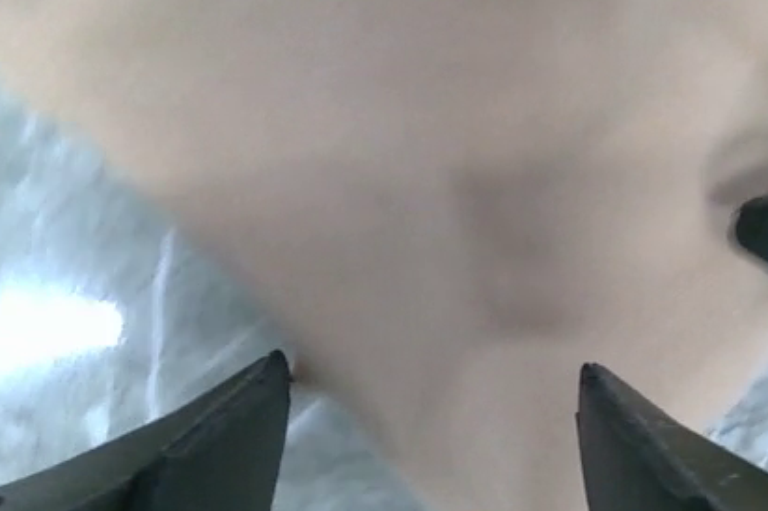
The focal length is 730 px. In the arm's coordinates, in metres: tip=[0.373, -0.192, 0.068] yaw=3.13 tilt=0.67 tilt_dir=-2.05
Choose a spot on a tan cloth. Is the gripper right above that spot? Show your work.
Tan cloth: at (461, 90)
Where the gripper would land: (377, 303)
Error right in the picture ≈ 0.021 m
Error up in the picture ≈ 0.055 m
Picture right, in the arm's axes = (cos(yaw), sin(yaw)) = (cos(3.13), sin(3.13)) = (-1.000, 0.012)
Picture up, in the arm's axes = (-sin(yaw), cos(yaw)) = (-0.012, -1.000)
Move = error right × picture right + error up × picture up = 0.021 × (-1.000, 0.012) + 0.055 × (-0.012, -1.000) = (-0.022, -0.055) m
New position = tip + move = (0.373, -0.192) + (-0.022, -0.055) = (0.351, -0.247) m
Distance to move = √((-0.022)² + (-0.055)²) = 0.059 m
Lined up (within 0.02 m)? 0.059 ≥ 0.02, so no
